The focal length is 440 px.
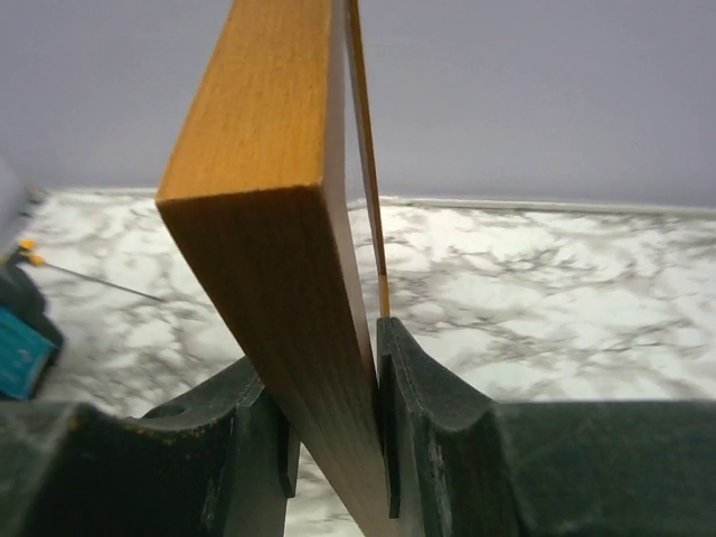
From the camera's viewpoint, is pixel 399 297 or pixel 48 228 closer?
pixel 399 297

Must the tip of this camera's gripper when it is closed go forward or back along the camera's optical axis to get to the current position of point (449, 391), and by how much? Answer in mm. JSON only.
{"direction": "back", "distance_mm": 65}

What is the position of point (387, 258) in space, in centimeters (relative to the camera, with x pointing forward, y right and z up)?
(61.2, 3.7, 1.7)

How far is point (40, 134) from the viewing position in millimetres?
657

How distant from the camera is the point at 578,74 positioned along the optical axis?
1.739 ft

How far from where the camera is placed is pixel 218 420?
6.6 centimetres

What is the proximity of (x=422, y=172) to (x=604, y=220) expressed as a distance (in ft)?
0.926

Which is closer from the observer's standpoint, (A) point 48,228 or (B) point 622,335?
(B) point 622,335

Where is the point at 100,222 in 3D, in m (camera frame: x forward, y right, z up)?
(0.669, -0.401, 0.075)

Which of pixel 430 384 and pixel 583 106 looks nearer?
pixel 430 384

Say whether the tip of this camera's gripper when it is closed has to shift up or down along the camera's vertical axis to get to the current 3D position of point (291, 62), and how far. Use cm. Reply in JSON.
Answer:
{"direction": "up", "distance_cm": 5.2}

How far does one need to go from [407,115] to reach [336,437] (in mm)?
552

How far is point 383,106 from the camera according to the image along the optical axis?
1.912 feet

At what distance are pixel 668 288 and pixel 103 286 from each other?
2.470 feet

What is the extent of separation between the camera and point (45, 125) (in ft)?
2.112

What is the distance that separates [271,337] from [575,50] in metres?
0.579

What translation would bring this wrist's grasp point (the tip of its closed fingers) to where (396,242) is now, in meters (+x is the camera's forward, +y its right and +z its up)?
(0.482, 0.057, 0.061)

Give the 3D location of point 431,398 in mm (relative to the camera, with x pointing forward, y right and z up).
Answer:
(80, 13, -23)

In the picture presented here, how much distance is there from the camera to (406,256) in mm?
613

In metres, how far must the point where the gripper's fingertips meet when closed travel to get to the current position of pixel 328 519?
0.337

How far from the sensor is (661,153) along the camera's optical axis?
0.611 metres

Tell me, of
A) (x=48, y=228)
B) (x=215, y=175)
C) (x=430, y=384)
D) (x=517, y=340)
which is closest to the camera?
(x=215, y=175)

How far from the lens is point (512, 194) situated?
2.243 feet

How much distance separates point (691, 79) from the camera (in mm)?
526

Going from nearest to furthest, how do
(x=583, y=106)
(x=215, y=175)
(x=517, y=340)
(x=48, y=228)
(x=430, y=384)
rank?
(x=215, y=175) < (x=430, y=384) < (x=517, y=340) < (x=583, y=106) < (x=48, y=228)

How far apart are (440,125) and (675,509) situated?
616mm

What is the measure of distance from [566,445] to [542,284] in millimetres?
587
